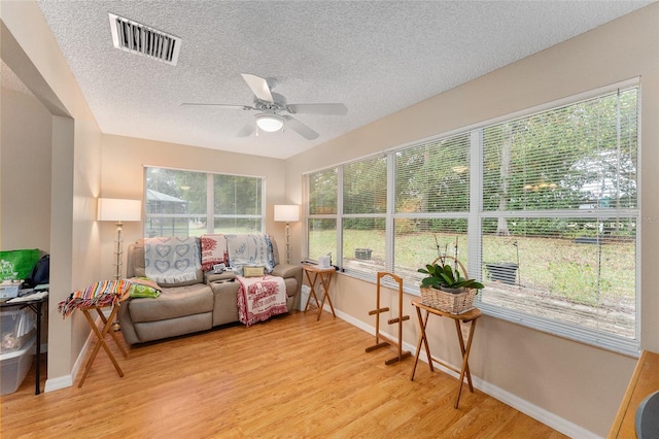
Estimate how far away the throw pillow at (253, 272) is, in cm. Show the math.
Opposite edges: (242, 271), (264, 271)
Physical span ≈ 32.1 cm
Apparent span = 264 - 242 = 22 px
Focal length ≈ 280 px
Distance = focal length · physical span / apparent span = 280 · 32.1 / 22 = 408.5 cm
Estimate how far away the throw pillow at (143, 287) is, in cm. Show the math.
Opposite edges: (129, 290), (161, 290)
Physical span ≈ 34.5 cm
Apparent span = 161 - 129 = 32 px
Distance = focal length · physical span / apparent span = 280 · 34.5 / 32 = 301.9 cm
